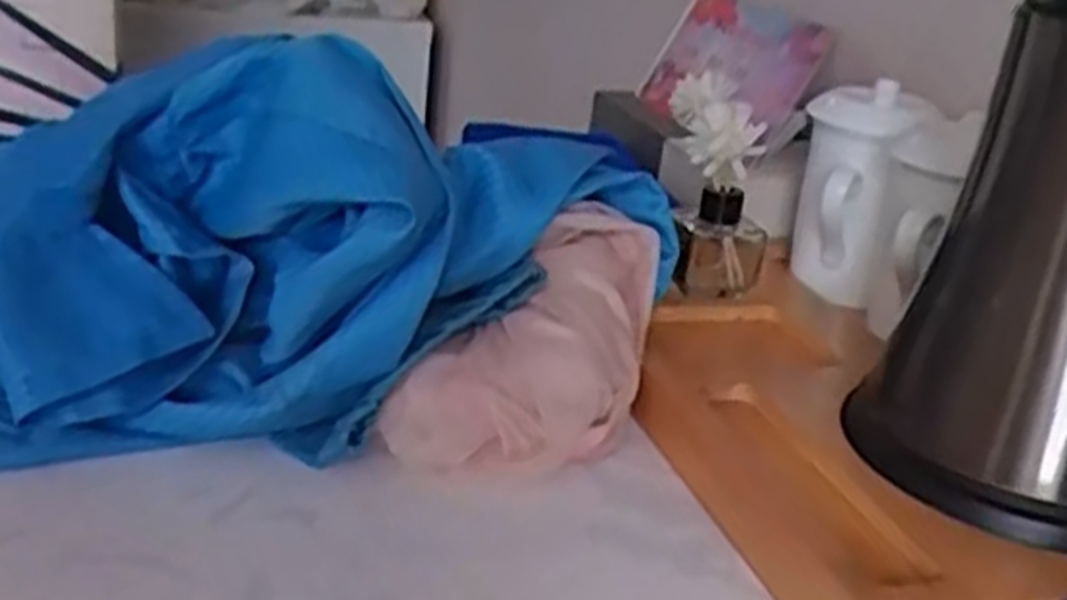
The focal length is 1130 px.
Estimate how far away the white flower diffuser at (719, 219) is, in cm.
63.3
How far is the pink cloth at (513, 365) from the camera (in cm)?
51.7
